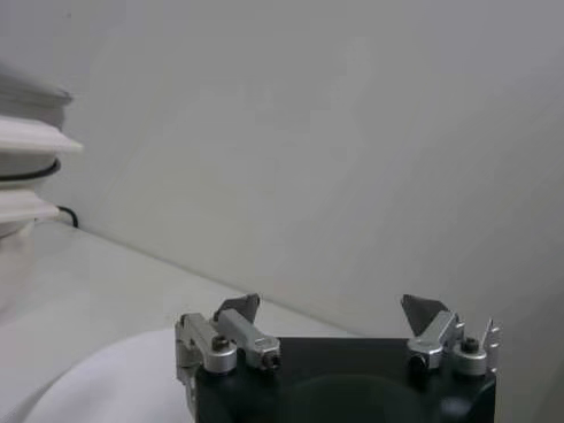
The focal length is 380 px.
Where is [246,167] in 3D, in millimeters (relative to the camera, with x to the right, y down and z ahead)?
(-54, -68, 588)

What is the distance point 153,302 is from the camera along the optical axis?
498 mm

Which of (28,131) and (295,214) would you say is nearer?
(28,131)

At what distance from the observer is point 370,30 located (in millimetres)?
517

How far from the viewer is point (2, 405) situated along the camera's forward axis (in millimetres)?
299

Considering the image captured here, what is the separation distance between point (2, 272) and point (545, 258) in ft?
2.094

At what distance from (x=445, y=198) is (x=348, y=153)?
15.2 cm

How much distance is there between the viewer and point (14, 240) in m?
0.367

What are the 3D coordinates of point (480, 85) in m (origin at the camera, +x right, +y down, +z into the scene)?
(0.270, -0.171, 0.489)

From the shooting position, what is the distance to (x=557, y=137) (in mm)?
473

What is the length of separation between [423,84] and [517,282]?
31.1 cm

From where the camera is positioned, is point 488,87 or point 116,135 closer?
point 488,87

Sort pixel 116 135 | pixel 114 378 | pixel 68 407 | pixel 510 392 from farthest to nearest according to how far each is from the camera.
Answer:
1. pixel 116 135
2. pixel 510 392
3. pixel 114 378
4. pixel 68 407

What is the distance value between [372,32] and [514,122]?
0.756 feet

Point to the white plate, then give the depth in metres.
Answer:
[114,385], 0.329 metres

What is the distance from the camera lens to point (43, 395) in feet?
0.938

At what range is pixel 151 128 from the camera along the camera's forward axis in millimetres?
618

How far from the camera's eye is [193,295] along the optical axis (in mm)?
546
